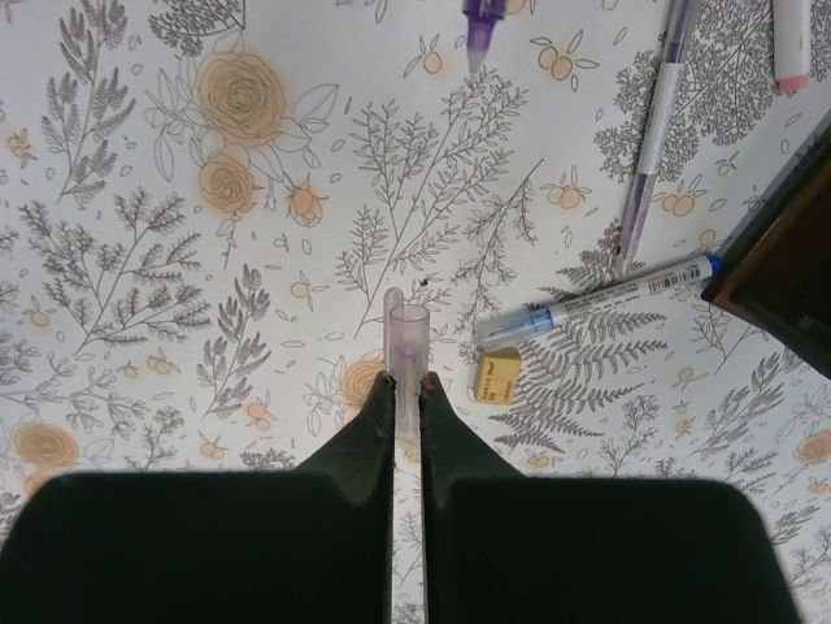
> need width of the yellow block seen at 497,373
Roughly 2.3 centimetres
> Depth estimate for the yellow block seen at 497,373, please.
Roughly 29.2 centimetres
